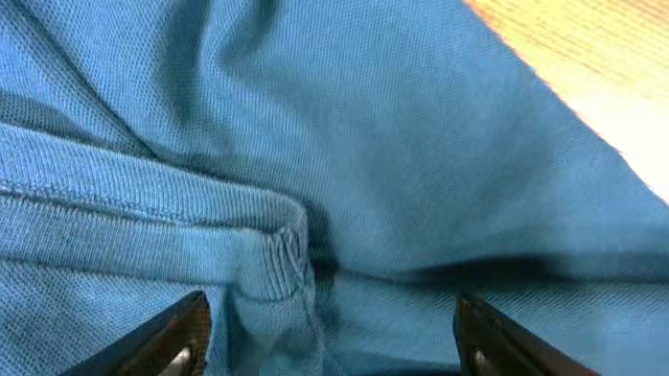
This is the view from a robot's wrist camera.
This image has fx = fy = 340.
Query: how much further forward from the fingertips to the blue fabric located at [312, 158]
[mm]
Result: 39
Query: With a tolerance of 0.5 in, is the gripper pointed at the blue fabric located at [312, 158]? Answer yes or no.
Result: no
